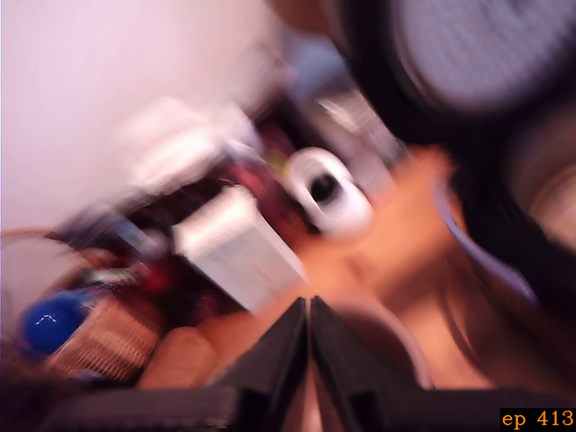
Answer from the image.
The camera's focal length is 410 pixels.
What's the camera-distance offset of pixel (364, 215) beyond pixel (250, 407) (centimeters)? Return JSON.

{"answer_cm": 41.0}

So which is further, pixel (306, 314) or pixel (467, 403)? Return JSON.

{"answer": "pixel (306, 314)"}

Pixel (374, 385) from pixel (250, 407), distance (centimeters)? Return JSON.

{"answer_cm": 2.8}

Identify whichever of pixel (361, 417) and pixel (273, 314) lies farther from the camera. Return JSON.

{"answer": "pixel (273, 314)"}

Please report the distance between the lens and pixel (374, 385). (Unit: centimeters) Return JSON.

{"answer_cm": 7.8}

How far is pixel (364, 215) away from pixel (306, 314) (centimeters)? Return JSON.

{"answer_cm": 36.4}

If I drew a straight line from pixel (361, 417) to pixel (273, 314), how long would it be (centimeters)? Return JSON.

{"answer_cm": 39.9}

